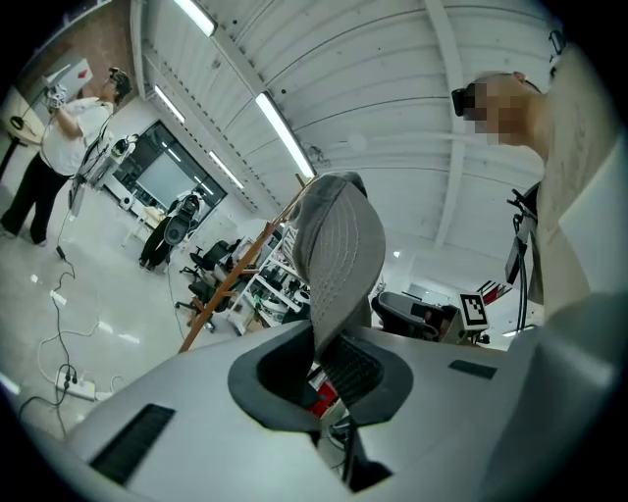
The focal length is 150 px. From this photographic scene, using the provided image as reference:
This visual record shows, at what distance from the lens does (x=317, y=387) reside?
1.23 meters

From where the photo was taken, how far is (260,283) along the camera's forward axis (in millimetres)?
2714

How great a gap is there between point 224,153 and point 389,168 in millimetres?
3789

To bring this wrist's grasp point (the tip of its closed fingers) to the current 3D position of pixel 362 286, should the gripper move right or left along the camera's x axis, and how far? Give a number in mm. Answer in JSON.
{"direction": "right", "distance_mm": 23}

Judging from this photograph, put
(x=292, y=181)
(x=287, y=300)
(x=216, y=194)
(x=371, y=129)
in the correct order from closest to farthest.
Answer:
(x=371, y=129), (x=287, y=300), (x=292, y=181), (x=216, y=194)

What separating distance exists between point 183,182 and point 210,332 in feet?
15.15

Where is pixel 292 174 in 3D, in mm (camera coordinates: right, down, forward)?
(-372, -1420, 2582)

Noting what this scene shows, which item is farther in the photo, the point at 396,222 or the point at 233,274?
the point at 396,222

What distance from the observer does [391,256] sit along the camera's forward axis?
2.53 m

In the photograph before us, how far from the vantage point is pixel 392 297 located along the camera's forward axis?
216 mm

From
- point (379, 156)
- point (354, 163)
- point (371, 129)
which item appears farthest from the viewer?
point (354, 163)

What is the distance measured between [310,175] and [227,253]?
2840 millimetres

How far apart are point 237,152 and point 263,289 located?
306.7cm

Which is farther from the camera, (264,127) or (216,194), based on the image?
(216,194)

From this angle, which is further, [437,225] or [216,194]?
[216,194]

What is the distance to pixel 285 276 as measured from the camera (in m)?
6.56

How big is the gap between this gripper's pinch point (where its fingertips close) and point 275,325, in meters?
2.27

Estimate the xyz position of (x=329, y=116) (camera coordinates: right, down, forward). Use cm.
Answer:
(18.5, -151.5, 133.7)

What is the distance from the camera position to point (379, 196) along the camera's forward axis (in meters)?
1.98

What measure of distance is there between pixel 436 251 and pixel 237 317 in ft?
12.48

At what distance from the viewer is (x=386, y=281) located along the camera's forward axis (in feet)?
6.77

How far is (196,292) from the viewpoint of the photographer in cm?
161.5

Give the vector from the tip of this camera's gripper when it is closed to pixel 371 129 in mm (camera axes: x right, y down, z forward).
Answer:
(608, -1320, 1142)

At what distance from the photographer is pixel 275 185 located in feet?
10.73

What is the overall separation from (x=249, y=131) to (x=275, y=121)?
1214 millimetres

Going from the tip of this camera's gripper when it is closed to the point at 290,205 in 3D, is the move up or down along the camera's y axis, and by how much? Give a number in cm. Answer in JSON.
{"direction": "up", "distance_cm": 25.5}

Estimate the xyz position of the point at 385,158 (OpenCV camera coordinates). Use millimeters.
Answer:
(830, -1055, 1450)
